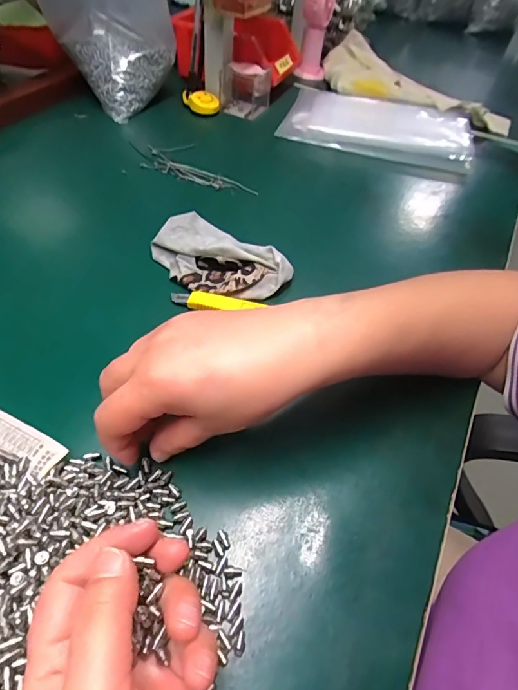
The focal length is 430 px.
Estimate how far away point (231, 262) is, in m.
0.376
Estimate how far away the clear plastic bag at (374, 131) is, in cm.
61.6
